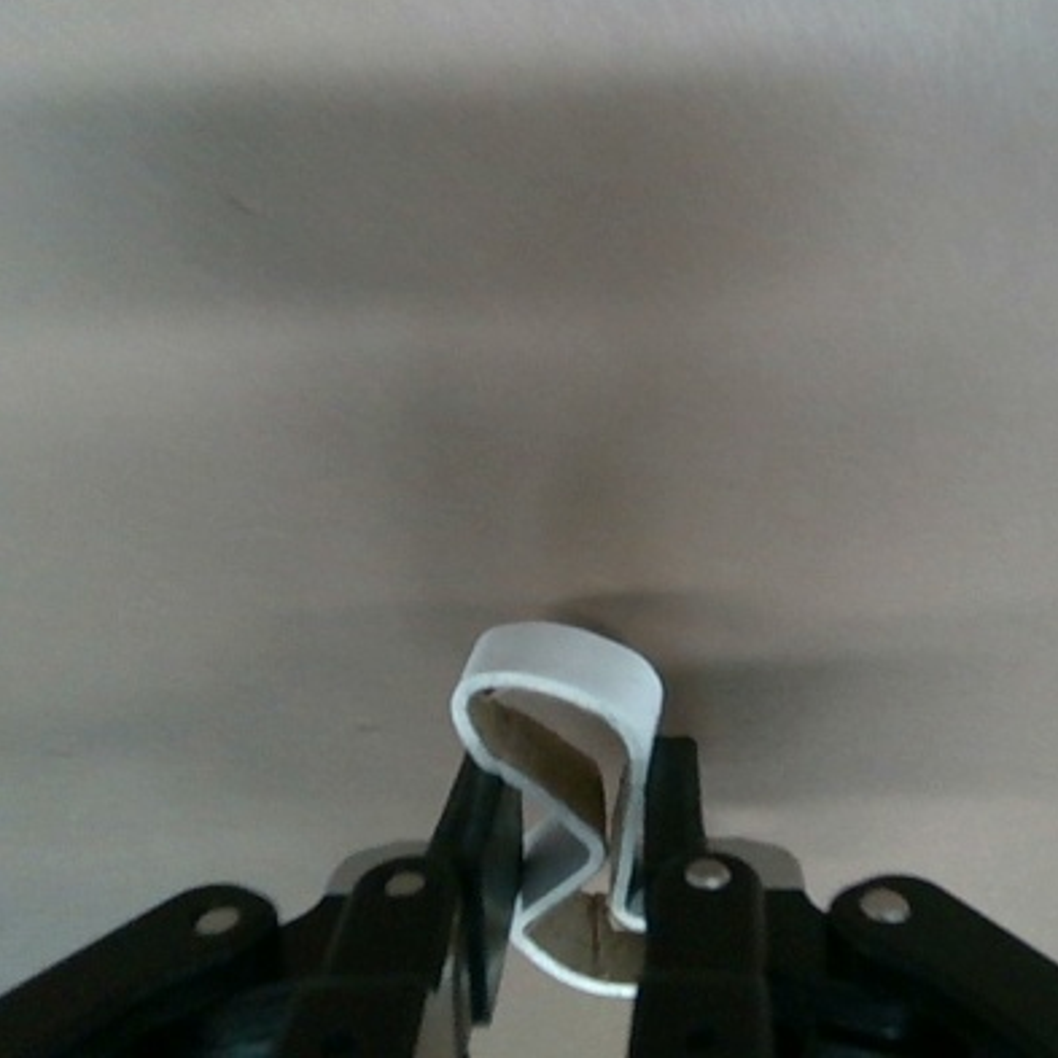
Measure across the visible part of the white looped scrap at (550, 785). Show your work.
Actual span ~ 5.2 cm
Edges: (538, 963), (562, 624)
Span in the image = sqrt((562 - 538)**2 + (963 - 624)**2) = 340 px
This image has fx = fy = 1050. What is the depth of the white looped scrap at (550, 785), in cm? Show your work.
Depth = focal length * actual span / span in the image = 1050 * 5.2 / 340 = 16.1 cm
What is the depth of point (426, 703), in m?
0.17
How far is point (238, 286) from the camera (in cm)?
14.3
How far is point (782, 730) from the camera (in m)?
0.17
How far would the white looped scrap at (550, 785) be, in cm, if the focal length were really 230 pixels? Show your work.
Depth = focal length * actual span / span in the image = 230 * 5.2 / 340 = 3.5 cm
